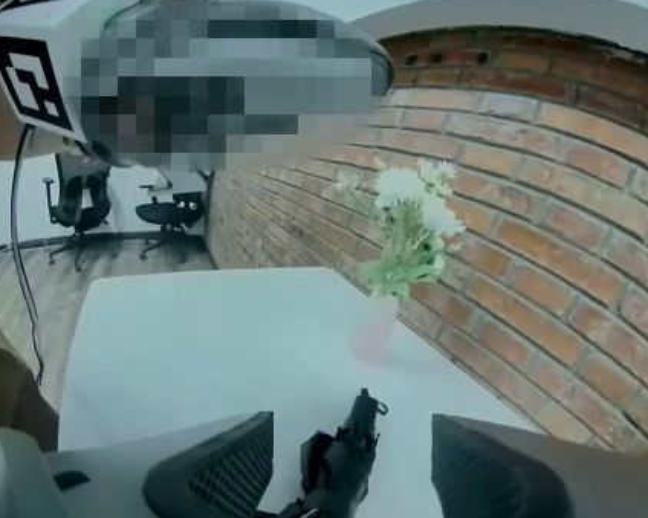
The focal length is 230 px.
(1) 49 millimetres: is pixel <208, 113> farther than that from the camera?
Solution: yes
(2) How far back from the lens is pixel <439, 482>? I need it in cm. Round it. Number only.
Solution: 6
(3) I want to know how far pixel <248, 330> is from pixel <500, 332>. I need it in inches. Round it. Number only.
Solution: 17
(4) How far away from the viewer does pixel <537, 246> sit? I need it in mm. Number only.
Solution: 295
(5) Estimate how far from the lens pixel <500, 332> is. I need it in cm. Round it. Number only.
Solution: 33
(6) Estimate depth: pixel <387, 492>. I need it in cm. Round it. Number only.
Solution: 16
